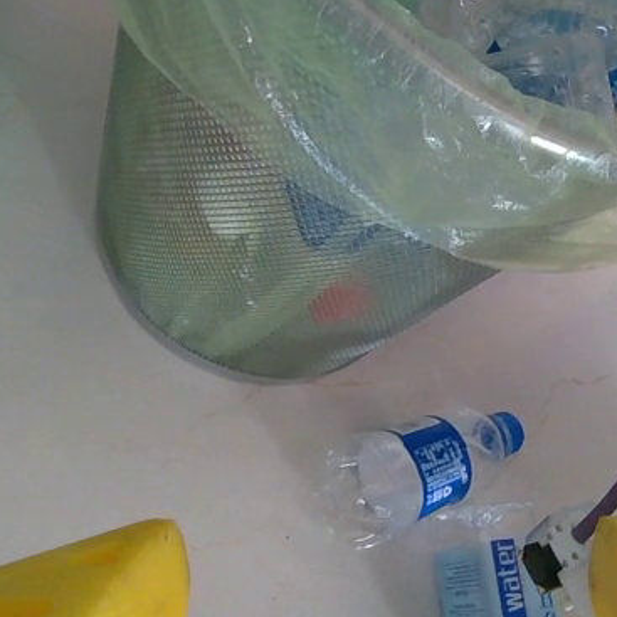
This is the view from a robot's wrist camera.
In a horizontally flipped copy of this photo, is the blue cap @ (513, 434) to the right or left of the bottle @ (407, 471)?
Left.
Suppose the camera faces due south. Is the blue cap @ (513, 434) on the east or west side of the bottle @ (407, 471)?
West.
